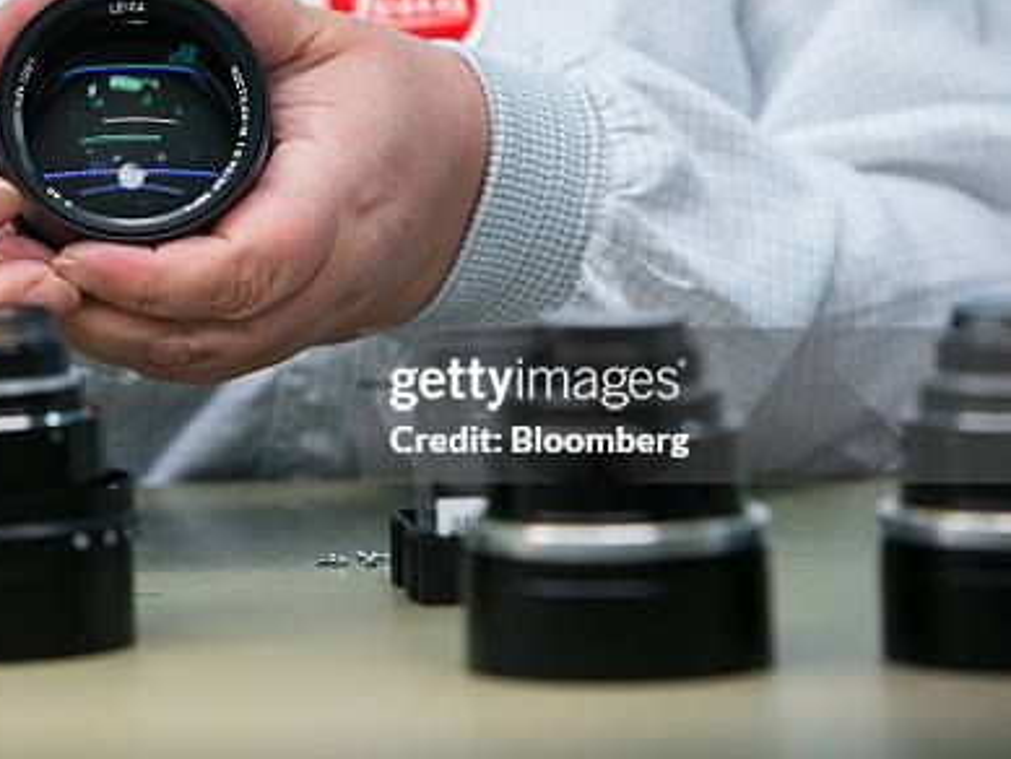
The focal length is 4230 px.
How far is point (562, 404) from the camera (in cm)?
89.8
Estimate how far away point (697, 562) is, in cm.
89.1
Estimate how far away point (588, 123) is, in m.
1.30
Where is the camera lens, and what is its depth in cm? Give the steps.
Location: (617, 518)
Edge pixels: (617, 677), (619, 315)
Size in pixels = √((619 − 617)² + (677 − 315)²) = 362 px
Physical size ≈ 7.6 cm
Depth = focal length × physical size / size in pixels = 4230 × 7.6 / 362 = 88.8 cm
